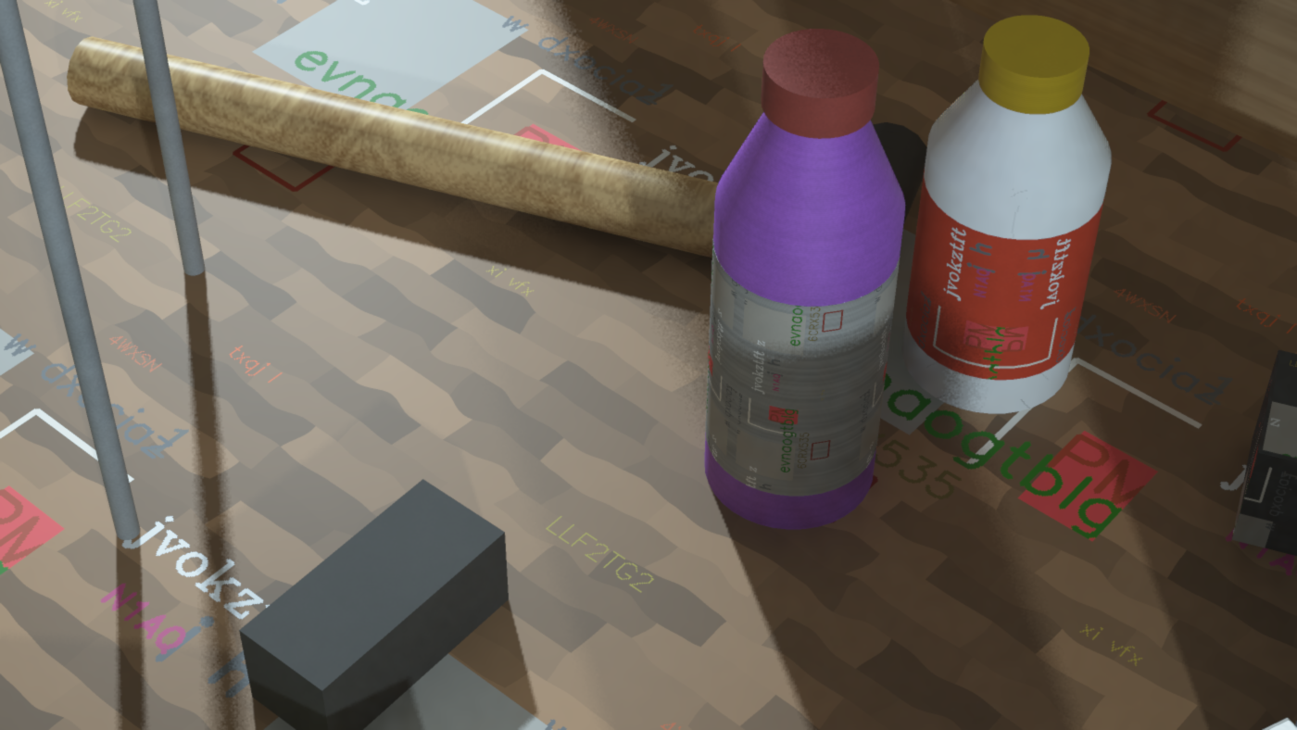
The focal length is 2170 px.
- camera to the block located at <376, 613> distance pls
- 23.1in
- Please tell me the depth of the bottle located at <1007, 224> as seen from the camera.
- 24.8in
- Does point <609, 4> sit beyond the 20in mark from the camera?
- yes
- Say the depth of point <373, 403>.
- 27.0in
